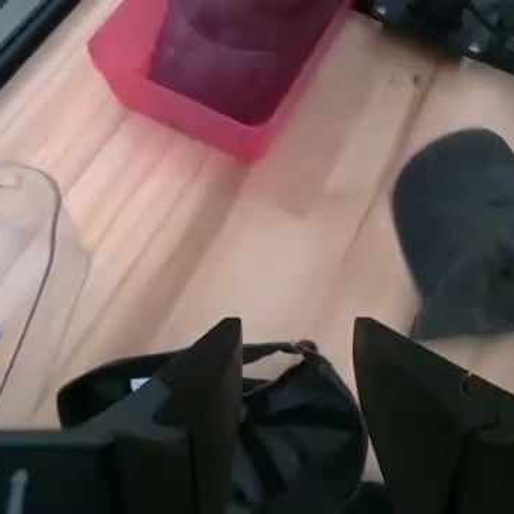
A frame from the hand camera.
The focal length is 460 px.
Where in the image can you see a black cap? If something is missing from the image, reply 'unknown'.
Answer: (261, 430)
